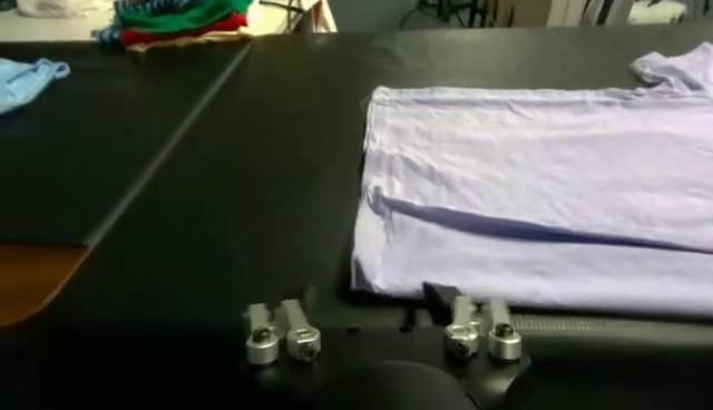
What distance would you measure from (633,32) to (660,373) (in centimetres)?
59.6

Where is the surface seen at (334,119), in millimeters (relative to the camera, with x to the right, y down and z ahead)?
(-26, -102, 434)

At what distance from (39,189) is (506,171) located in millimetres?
457

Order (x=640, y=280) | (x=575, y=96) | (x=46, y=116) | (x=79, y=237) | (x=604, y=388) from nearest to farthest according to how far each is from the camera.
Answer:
(x=604, y=388) → (x=640, y=280) → (x=79, y=237) → (x=575, y=96) → (x=46, y=116)

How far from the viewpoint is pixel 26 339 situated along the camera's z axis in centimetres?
24.3

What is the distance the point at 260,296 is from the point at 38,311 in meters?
0.160

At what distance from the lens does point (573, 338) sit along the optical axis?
0.220m

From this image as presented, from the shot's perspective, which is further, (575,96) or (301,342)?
(575,96)

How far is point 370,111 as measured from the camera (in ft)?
1.415

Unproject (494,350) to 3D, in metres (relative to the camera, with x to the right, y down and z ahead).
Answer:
(0.059, 0.062, 0.156)

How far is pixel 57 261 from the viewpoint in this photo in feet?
0.950

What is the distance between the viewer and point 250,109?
18.29 inches

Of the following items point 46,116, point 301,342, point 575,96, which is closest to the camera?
point 301,342

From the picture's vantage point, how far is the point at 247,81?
527 mm

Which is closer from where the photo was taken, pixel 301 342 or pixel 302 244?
pixel 301 342

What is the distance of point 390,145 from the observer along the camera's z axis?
37.9 centimetres

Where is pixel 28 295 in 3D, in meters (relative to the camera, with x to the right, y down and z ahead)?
(-0.241, 0.066, 0.267)

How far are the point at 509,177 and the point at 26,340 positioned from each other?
0.387 m

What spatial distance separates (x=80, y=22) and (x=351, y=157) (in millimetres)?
800

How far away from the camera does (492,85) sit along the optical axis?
47.7 centimetres

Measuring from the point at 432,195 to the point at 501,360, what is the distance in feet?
0.583

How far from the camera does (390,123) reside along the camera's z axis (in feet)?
1.362

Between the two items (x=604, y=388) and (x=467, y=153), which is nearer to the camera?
(x=604, y=388)
